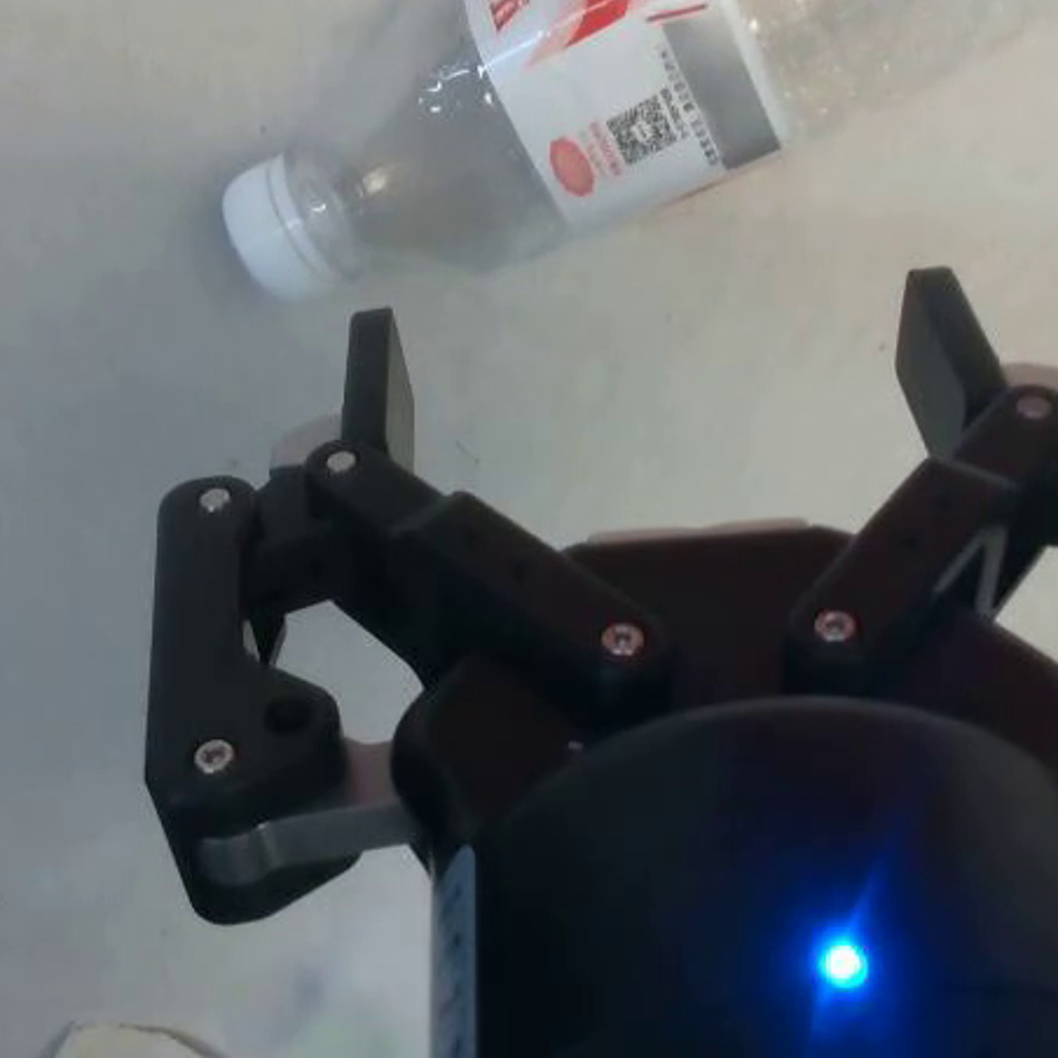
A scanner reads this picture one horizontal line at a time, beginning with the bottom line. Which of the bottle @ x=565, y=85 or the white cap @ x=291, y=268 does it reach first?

the white cap

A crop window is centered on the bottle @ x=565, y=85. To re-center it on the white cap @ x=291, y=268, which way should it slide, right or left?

left

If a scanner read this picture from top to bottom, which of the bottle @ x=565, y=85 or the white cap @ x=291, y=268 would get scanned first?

the bottle

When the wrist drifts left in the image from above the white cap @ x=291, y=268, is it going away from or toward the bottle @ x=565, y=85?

away from

